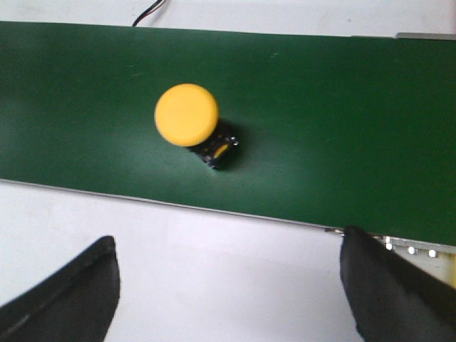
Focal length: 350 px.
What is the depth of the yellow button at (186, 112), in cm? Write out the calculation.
Real size ≈ 3.6 cm
Edges: (186, 83), (186, 146)
Size in the image = 146 - 83 = 63 px
Distance = focal length * real size / size in the image = 350 * 3.6 / 63 = 20.0 cm
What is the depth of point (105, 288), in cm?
10.1
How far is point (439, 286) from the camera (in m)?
0.079
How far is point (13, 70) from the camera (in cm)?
30.6
